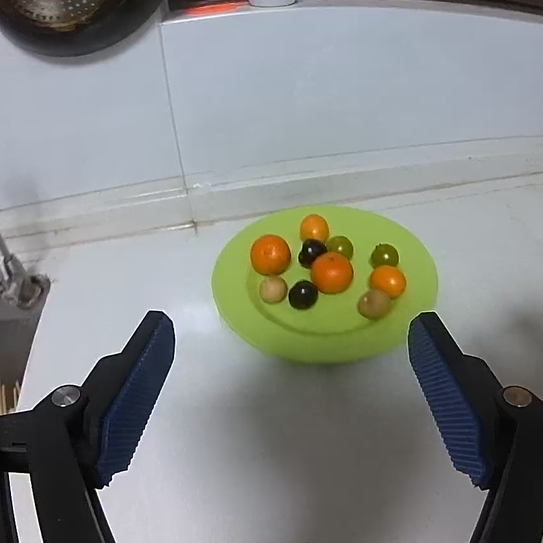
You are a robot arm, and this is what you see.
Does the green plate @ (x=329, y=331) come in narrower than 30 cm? yep
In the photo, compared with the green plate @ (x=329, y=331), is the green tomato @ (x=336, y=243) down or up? up
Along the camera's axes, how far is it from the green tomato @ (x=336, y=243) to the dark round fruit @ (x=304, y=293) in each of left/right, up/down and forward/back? 3.5 cm to the left; 4.0 cm down; 5.3 cm back
